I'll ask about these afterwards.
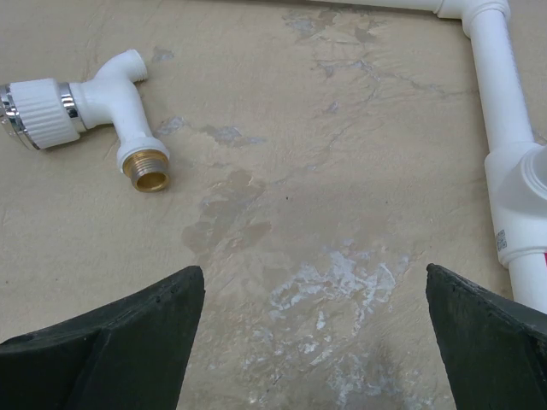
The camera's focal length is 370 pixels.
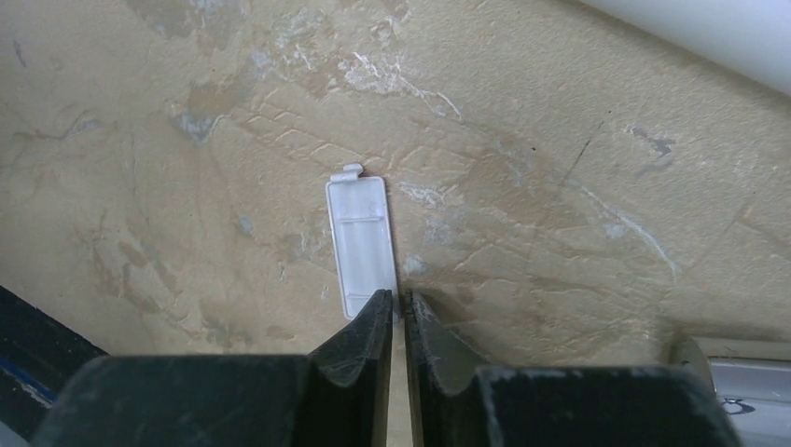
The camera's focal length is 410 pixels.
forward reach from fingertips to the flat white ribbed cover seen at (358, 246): 0.018 m
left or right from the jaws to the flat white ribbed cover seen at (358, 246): left
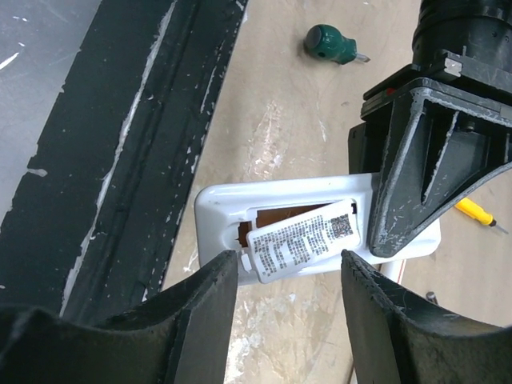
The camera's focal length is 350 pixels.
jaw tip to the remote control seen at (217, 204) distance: 0.041 m
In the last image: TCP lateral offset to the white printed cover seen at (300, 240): right: 0.005 m
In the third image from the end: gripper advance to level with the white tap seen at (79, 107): 0.108 m
